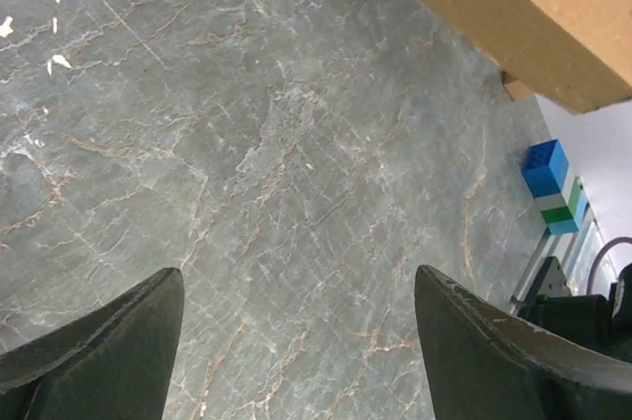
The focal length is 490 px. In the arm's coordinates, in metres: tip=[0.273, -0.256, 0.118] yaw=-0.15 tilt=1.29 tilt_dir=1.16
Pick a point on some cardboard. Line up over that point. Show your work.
Cardboard: pixel (541, 0)
Going straight down, the gripper lands at: (141, 312)
Gap right in the image ≈ 0.158 m
Gap up in the image ≈ 0.175 m
Image right, in the arm's axes = (cos(yaw), sin(yaw)) = (cos(-0.15), sin(-0.15)) = (0.989, -0.149)
Image up, in the arm's axes = (-sin(yaw), cos(yaw)) = (0.149, 0.989)
Move = gap right × image right + gap up × image up = 0.158 × (0.989, -0.149) + 0.175 × (0.149, 0.989) = (0.182, 0.150) m
Target = tip + move = (0.273, -0.256) + (0.182, 0.150) = (0.455, -0.106) m
Length of the move = √(0.182² + 0.150²) = 0.236 m
Lined up before the move (within 0.02 m)? 0.236 ≥ 0.02, so no
